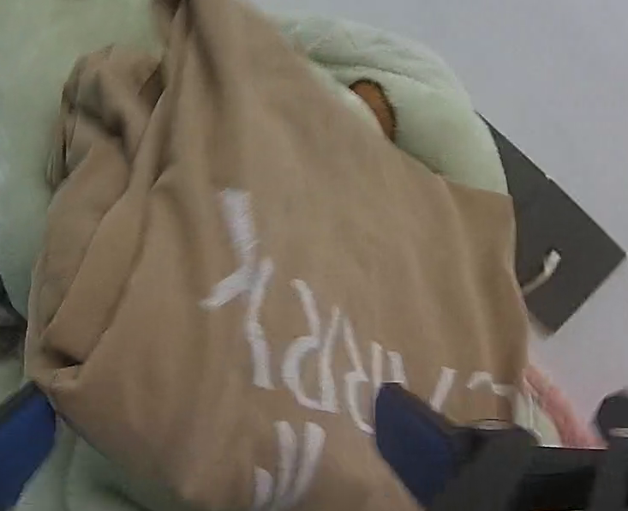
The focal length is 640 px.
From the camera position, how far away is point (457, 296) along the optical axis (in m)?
0.289

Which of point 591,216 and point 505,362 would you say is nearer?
point 505,362

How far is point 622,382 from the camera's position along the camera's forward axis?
17.28 inches

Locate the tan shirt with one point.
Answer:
(281, 260)

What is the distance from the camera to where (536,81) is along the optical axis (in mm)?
446

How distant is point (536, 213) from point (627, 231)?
0.071 meters

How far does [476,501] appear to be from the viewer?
0.079 m

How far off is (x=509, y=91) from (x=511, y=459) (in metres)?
0.414

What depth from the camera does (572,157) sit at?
1.446 feet

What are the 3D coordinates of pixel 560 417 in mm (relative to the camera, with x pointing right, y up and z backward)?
(186, -119, -442)

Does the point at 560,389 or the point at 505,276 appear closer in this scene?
the point at 505,276

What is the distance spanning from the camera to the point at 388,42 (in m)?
0.444

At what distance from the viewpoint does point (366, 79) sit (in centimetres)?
42.4

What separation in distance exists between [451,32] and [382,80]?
0.098m

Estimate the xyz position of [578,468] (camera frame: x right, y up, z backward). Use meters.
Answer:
(0.042, -0.033, -0.090)

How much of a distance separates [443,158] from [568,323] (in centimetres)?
16.3

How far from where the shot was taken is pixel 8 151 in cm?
23.3
